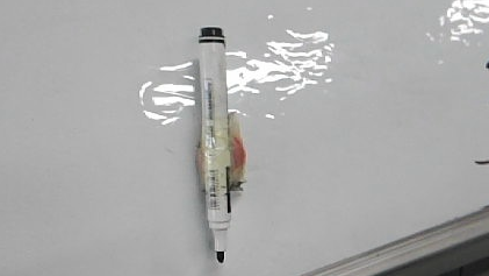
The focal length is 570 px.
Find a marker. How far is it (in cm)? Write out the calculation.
Pixel: (213, 61)
Opposite edges: (209, 27), (222, 262)
Apparent size = sqrt((222 - 209)**2 + (262 - 27)**2) = 235 px
Actual size ~ 13.7 cm
Distance = focal length * actual size / apparent size = 570 * 13.7 / 235 = 33.2 cm
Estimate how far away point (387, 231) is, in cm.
39.4
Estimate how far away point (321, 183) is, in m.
0.377
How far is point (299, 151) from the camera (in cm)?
37.1
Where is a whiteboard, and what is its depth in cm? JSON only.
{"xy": [65, 234], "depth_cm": 33.5}
